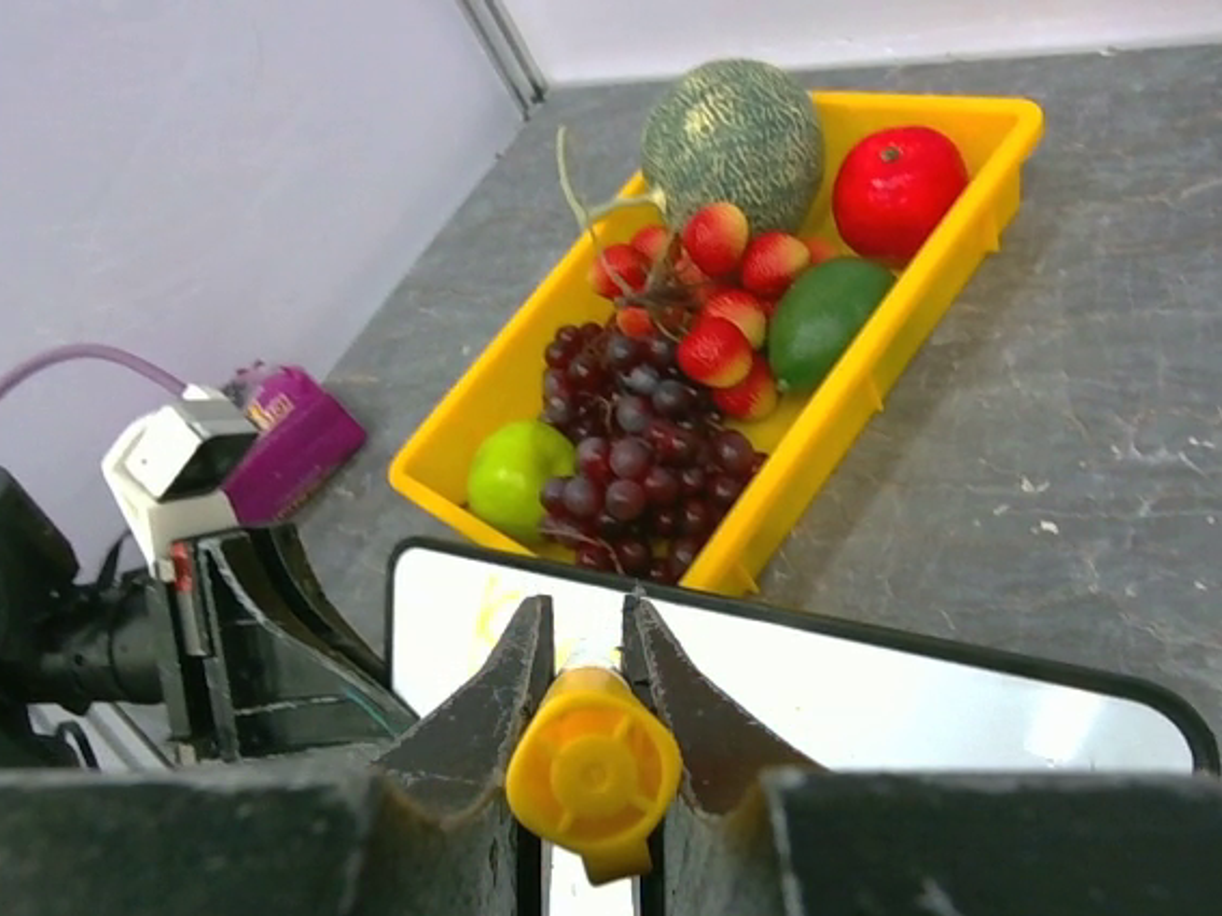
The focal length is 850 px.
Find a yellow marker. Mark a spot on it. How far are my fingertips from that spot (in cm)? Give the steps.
Where the fingertips would meet: pixel (588, 621), depth ≈ 14.9 cm
Yellow marker: pixel (593, 774), depth ≈ 7.6 cm
Forward = object depth - fingertip depth = 7.6 - 14.9 = -7.3 cm
Right of the fingertips ≈ 0.2 cm
Down from the fingertips ≈ 0.5 cm
Straight-line distance = √(forward² + right² + down²) = √((-7.3)² + 0.2² + 0.5²) = 7.3 cm
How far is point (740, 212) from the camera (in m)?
0.474
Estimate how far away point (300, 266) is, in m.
0.797
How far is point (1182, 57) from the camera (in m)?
0.511
